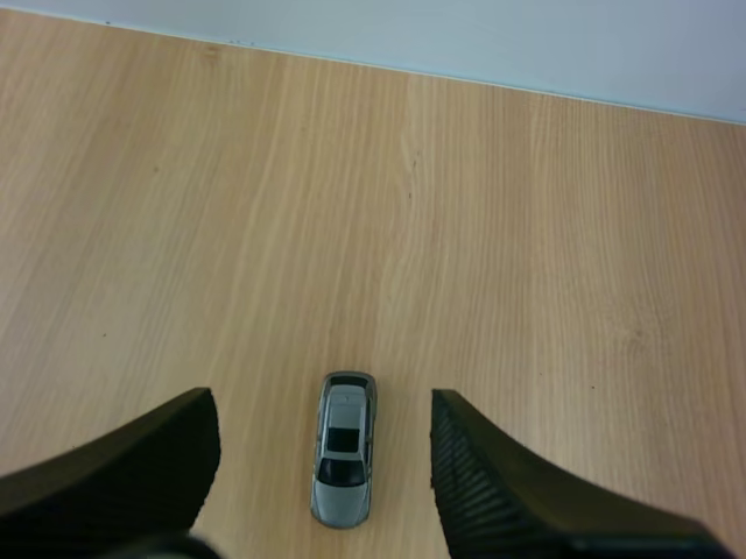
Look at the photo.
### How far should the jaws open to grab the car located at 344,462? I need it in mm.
Something like 24 mm.

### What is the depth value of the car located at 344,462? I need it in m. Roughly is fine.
Somewhere near 0.19 m.

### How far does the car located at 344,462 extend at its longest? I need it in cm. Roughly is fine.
I'd guess 7 cm.

